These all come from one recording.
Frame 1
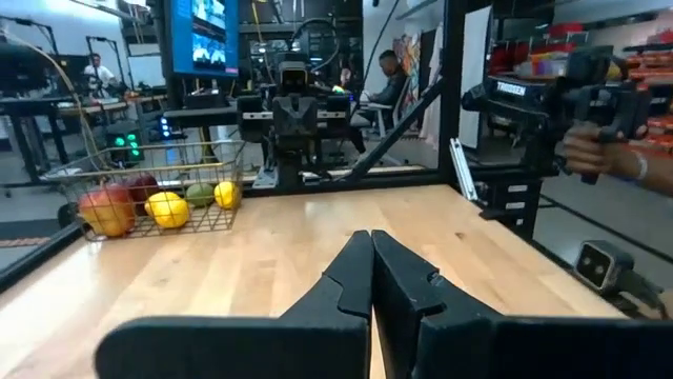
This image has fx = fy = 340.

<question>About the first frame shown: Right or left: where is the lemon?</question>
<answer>left</answer>
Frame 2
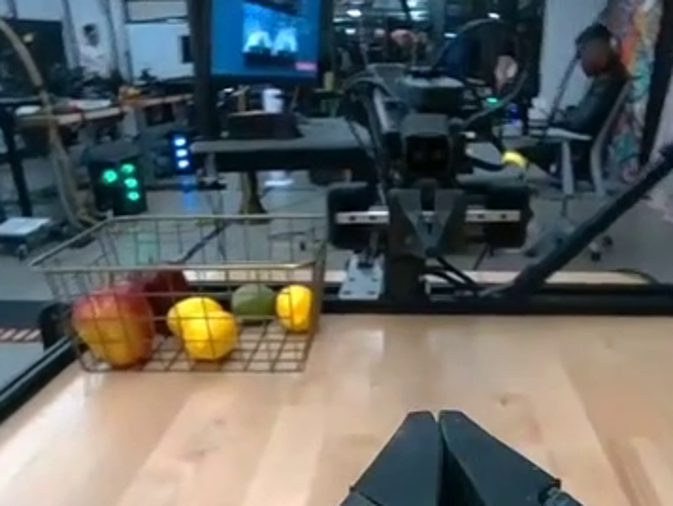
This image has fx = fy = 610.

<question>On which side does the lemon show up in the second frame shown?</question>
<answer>left</answer>
